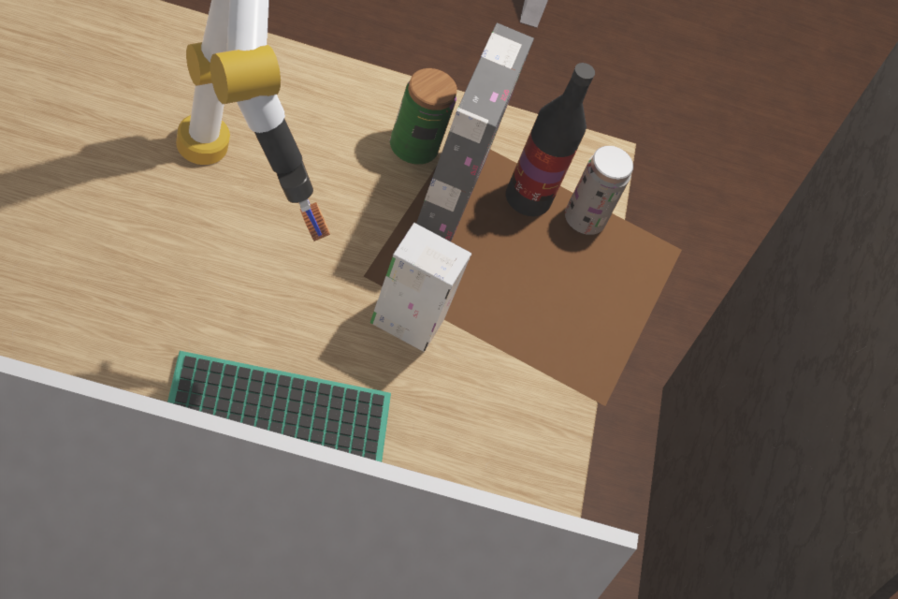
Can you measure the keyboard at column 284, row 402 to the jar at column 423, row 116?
1.7 ft.
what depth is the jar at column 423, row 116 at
7.6 ft.
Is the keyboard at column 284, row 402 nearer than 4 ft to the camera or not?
Nope.
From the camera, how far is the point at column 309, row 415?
6.9 ft.
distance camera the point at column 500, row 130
8.2 ft.
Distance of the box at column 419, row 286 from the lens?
6.9 ft.
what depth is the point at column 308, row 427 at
6.9 ft.
